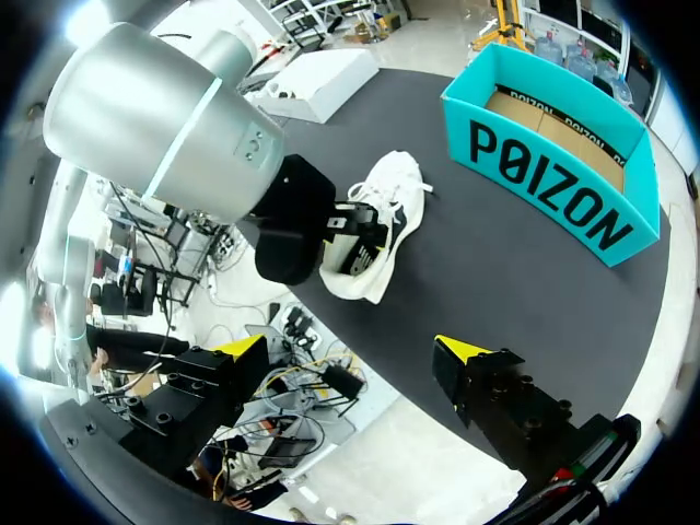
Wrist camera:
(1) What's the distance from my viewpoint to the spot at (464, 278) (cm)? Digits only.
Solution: 34.4
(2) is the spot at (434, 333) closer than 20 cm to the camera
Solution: No.
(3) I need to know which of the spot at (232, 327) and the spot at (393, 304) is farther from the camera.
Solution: spot at (232, 327)
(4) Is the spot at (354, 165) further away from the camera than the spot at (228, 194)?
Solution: Yes.
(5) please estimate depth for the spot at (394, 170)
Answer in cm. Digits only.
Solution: 37.7
